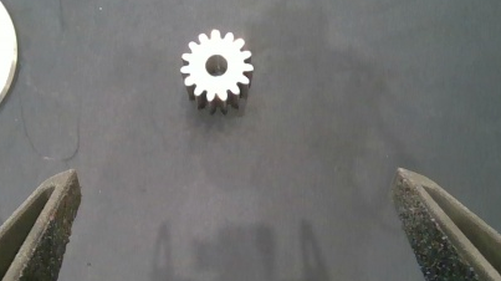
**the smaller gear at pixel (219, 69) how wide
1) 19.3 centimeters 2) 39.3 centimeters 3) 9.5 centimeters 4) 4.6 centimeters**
4) 4.6 centimeters

